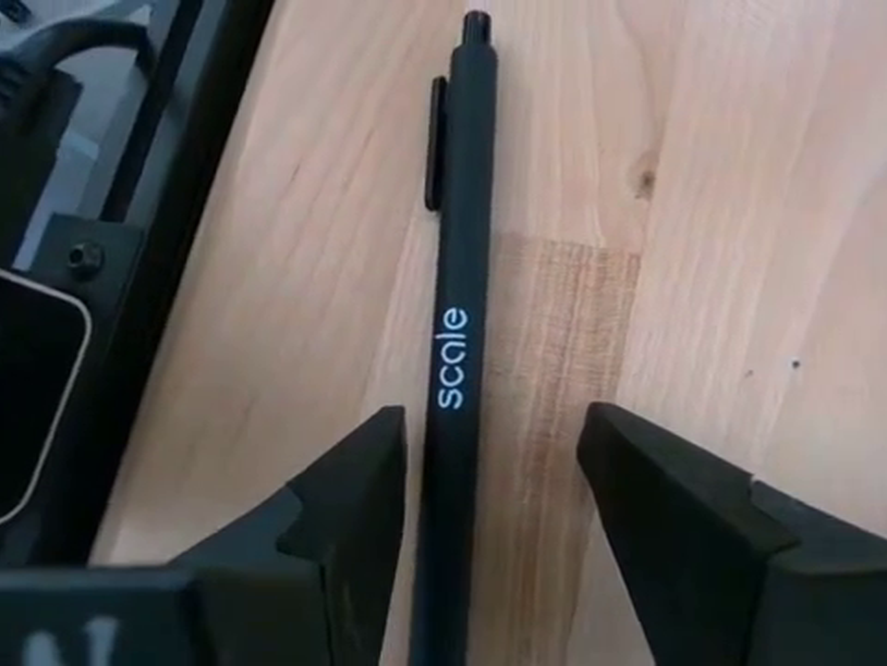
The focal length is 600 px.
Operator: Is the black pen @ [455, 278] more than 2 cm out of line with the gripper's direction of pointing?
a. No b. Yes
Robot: b. Yes
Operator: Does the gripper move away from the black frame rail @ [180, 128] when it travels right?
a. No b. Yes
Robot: b. Yes
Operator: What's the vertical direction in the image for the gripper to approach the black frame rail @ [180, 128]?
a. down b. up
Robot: b. up
